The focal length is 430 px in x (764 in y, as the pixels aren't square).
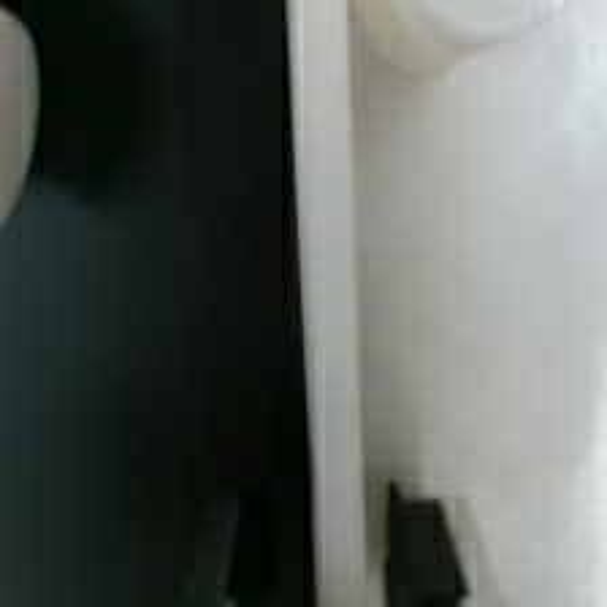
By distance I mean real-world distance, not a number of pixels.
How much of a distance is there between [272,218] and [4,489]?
63 mm

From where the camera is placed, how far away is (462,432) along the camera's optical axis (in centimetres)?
8.9

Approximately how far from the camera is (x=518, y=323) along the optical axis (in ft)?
0.285

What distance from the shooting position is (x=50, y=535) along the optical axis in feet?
0.291

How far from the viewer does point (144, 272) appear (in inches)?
3.30

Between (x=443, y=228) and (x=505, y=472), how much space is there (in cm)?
3.3

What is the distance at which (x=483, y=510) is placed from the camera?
0.091 meters

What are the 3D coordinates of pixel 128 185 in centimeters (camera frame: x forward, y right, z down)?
(8.2, -3.4, -1.2)

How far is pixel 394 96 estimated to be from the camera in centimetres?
8.1

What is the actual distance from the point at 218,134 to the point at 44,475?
0.174 ft

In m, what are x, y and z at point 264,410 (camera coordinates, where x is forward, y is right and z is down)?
(0.088, -0.009, 0.013)

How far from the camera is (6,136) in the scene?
6.8cm

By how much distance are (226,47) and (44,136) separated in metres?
0.035

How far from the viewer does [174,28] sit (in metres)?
0.079

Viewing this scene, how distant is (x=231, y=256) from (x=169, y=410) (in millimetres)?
22

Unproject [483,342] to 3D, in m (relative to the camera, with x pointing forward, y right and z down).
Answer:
(0.087, 0.036, 0.005)

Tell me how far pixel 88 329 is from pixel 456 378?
0.074m

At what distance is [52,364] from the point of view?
85 mm
